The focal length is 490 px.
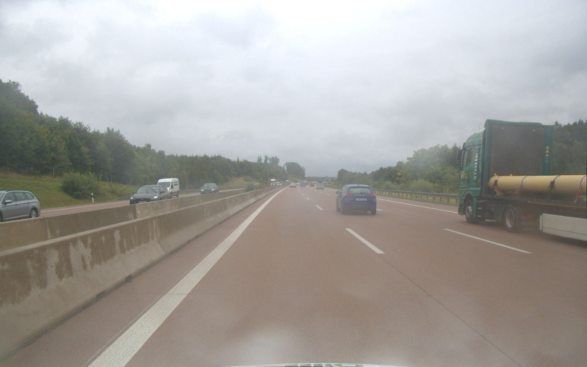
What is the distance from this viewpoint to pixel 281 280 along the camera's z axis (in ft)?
25.9

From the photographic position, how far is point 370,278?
26.5ft

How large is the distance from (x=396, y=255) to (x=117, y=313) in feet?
21.1

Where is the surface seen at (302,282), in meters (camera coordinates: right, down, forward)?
(0.06, 1.52, 7.77)

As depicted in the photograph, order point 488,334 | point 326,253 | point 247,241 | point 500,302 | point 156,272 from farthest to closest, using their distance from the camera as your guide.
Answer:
point 247,241
point 326,253
point 156,272
point 500,302
point 488,334

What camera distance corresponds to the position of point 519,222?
15.9 metres

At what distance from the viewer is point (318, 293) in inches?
274

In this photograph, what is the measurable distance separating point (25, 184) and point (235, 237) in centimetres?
4882

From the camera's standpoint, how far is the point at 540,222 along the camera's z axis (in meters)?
14.5

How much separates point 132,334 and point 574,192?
40.6 feet

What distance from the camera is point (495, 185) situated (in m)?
17.8

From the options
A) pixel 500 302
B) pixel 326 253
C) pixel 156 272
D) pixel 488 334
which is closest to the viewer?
pixel 488 334

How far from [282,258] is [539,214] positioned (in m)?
8.88

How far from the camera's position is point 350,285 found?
768cm

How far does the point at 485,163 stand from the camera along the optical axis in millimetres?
18797

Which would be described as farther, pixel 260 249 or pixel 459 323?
pixel 260 249

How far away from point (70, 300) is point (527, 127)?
641 inches

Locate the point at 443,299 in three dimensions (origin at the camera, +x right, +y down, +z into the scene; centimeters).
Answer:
(194, 151, 660)

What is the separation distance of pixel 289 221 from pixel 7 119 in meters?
55.7

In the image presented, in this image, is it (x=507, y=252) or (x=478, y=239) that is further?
(x=478, y=239)

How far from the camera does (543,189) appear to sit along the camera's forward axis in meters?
14.8

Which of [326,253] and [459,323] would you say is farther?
[326,253]

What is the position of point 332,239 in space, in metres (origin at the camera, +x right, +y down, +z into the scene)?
(0.94, 1.57, 13.72)
